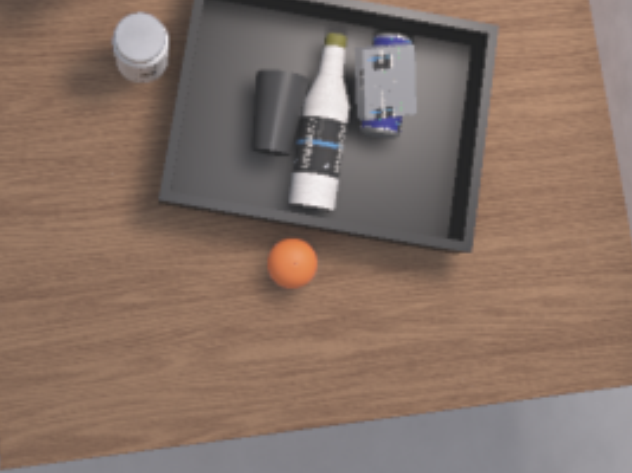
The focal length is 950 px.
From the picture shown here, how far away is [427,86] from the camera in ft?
4.28

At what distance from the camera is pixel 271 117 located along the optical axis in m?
1.21

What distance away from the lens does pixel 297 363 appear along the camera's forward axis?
4.154ft

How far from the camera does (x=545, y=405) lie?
1.95m

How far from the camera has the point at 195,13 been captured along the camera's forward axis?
3.885ft

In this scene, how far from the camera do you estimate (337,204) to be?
1.28 metres
